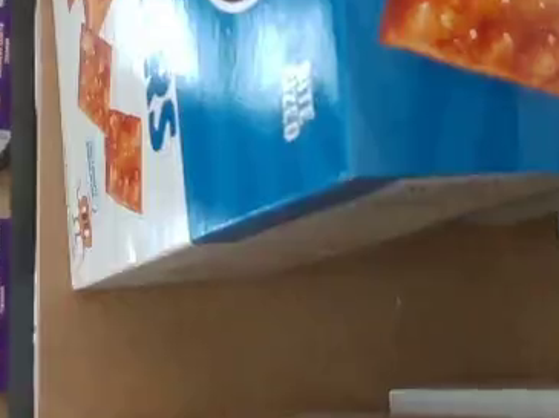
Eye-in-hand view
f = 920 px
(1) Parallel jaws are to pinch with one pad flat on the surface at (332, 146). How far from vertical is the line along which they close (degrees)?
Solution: 88
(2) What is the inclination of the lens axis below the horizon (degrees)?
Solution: 65
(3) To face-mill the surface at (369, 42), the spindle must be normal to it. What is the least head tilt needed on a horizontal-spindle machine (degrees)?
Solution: 68
